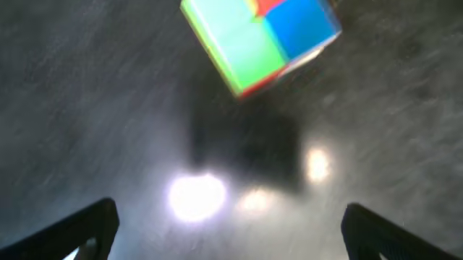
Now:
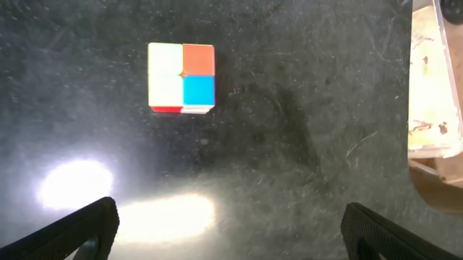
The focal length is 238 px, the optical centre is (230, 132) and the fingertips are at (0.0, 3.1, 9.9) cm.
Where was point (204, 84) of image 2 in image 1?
[306, 7]
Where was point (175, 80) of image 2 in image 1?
[252, 30]
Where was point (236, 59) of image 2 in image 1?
out of view
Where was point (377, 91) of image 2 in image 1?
out of view
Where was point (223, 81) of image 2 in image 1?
out of view
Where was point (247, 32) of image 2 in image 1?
out of view
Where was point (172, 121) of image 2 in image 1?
[270, 97]
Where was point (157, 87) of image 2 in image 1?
[232, 55]
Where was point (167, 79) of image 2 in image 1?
[239, 34]
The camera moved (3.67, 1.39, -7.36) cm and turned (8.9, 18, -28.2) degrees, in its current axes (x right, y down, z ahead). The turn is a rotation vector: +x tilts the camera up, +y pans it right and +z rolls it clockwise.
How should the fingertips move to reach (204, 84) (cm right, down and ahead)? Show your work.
Same point in image 1: (306, 7)
Lens distortion: small
With the camera's turn undone = (306, 7) rotated by (-8.9, -18, 28.2) degrees = (264, 84)
Disparity in x = 264 - 204 = 60 px
Pixels from centre = 264 - 230 = 34 px
Depth = (focal length * move right - pixels from centre * move ahead) / disparity = (238 * 3.67 - 34 * (-7.36)) / 60 = (873.46 - (-250.24)) / 60 = 1123.7 / 60 = 18.7 cm
Right of the camera = (x - centre x) * depth / focal length = (204 - 230) * 18.7 / 238 = -2.0 cm
Down from the camera = (y - centre y) * depth / focal length = (84 - 132) * 18.7 / 238 = -3.8 cm
From the fingertips = (right, down, depth) - fingertips = (-2.0, -3.8, 18.7) - (0.0, 3.1, 9.9) = (-2.0, -6.9, 8.8) cm
Between the fingers? no
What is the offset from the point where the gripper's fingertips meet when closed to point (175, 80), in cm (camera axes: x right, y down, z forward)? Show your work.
Same point in image 1: (252, 30)
Lens distortion: small
With the camera's turn undone = (252, 30) rotated by (-8.9, -18, 28.2) degrees = (215, 74)
Disparity in x = 215 - 175 = 40 px
Pixels from centre = 215 - 230 = -15 px
Depth = (focal length * move right - pixels from centre * move ahead) / disparity = (238 * 3.67 - (-15) * (-7.36)) / 40 = (873.46 - 110.4) / 40 = 763.06 / 40 = 19.1 cm
Right of the camera = (x - centre x) * depth / focal length = (175 - 230) * 19.1 / 238 = -4.4 cm
Down from the camera = (y - centre y) * depth / focal length = (80 - 132) * 19.1 / 238 = -4.2 cm
From the fingertips = (right, down, depth) - fingertips = (-4.4, -4.2, 19.1) - (0.0, 3.1, 9.9) = (-4.4, -7.3, 9.2) cm
Between the fingers? no
